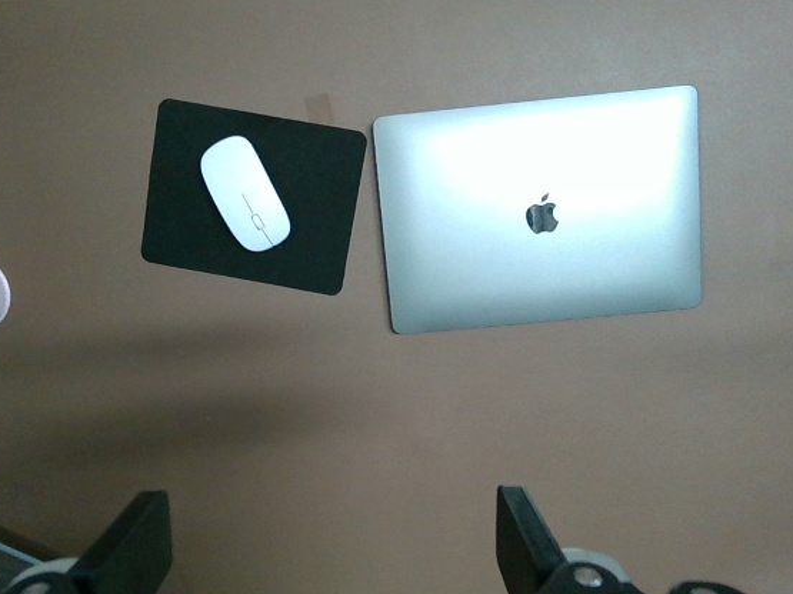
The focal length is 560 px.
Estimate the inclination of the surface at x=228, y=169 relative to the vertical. 80°
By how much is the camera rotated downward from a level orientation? 81°
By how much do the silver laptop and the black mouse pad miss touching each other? 0.010 meters
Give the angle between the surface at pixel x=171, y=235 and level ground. 0°
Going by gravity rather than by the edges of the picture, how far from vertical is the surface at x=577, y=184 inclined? 89°
